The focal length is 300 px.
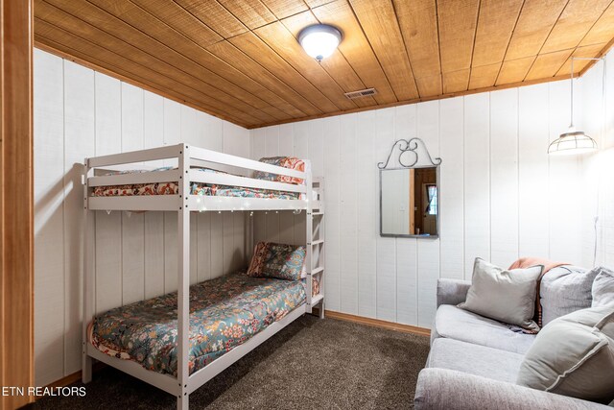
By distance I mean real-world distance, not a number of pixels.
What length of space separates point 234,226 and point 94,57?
207cm

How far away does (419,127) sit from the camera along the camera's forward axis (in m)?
2.98

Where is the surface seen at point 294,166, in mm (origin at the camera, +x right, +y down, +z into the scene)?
(-128, -380, 2939)

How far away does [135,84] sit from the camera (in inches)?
98.9

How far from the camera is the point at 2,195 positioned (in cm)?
42

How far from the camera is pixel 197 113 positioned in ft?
10.3

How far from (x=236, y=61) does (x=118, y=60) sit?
0.84 meters

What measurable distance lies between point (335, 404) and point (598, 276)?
5.47 ft

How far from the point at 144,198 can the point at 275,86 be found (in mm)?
1495

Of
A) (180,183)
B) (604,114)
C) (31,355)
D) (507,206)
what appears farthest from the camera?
(507,206)

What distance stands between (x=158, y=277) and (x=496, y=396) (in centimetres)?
258

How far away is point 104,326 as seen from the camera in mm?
2000

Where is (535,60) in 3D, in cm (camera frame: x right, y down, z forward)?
(170, -107, 221)

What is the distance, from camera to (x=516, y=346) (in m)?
1.73

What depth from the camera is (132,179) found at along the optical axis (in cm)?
185

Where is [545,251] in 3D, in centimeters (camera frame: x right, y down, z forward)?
(203, 39, 253)

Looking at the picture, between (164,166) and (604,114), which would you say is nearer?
(604,114)

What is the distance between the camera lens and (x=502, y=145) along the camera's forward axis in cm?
267

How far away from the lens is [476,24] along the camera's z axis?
174 centimetres

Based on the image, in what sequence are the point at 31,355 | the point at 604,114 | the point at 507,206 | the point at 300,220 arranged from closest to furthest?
the point at 31,355 < the point at 604,114 < the point at 507,206 < the point at 300,220

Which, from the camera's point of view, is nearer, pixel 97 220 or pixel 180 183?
pixel 180 183

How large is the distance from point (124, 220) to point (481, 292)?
280 centimetres
